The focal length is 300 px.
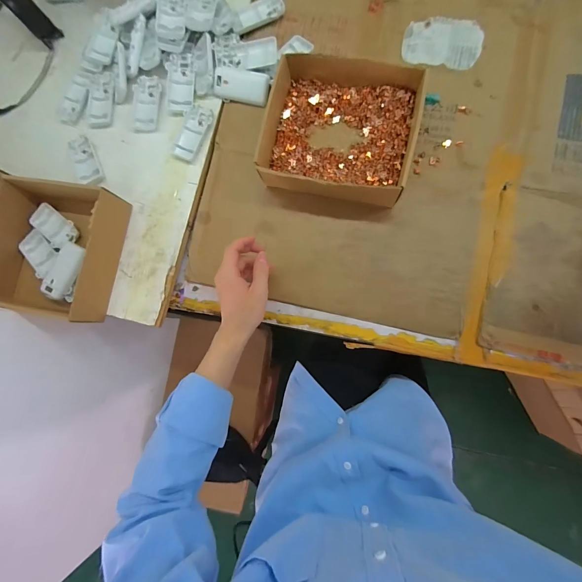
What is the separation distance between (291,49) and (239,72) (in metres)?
0.10

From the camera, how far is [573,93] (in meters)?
0.42

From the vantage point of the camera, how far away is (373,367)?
613 mm

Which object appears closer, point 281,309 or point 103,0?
point 281,309

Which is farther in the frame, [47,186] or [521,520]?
[521,520]

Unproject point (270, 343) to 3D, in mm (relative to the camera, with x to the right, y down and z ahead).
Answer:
(-59, 152, 881)

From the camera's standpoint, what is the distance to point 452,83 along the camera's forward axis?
0.46 m

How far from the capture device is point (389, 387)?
512mm

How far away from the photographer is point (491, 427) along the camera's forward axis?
3.480 feet

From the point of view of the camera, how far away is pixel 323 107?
1.552 ft

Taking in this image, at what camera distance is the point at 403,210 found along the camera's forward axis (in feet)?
1.51

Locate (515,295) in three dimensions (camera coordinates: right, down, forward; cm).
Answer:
(30.8, 0.6, 41.7)

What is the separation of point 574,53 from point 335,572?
70.6cm

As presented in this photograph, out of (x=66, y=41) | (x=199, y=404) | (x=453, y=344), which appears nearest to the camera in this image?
(x=199, y=404)

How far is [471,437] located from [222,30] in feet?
4.48

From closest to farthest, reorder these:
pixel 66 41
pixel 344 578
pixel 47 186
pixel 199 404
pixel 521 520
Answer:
pixel 344 578, pixel 199 404, pixel 47 186, pixel 66 41, pixel 521 520

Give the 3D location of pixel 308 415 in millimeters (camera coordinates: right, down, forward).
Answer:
(29, 206, 504)

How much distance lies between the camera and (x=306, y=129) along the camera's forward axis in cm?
48.1

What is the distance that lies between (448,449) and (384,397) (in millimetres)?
141

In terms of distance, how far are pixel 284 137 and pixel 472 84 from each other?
0.29 metres

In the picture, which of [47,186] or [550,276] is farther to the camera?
[47,186]

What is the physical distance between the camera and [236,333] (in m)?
0.40

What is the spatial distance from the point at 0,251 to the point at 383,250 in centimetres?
60.7
